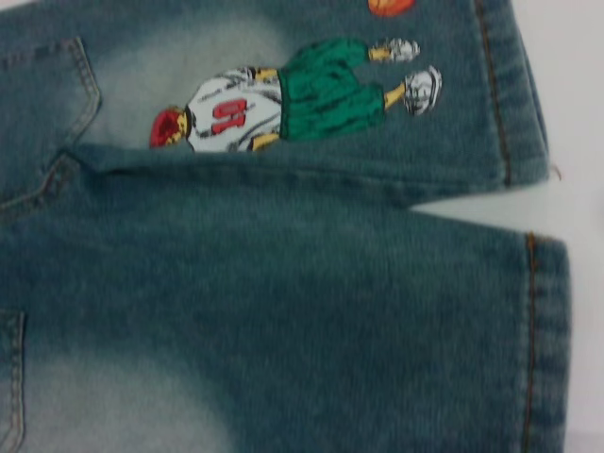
How far off is pixel 99,176 from pixel 291,246 (m)? Answer: It's about 0.117 m.
does pixel 176,41 sit further than 0.8 m away from the lens Answer: No.
Who's farther from the camera here, pixel 584,407 or pixel 413,271? Answer: Pixel 413,271, it's more distant.
dist pixel 413,271 to pixel 584,407 (m)? Answer: Roughly 0.082 m.
the depth at pixel 291,246 (m)? Answer: Close to 0.273 m.
depth of pixel 561,381
[m] Answer: About 0.219 m.
What distance separates pixel 99,176 from the camera (m)? Answer: The camera is 0.310 m from pixel 99,176.
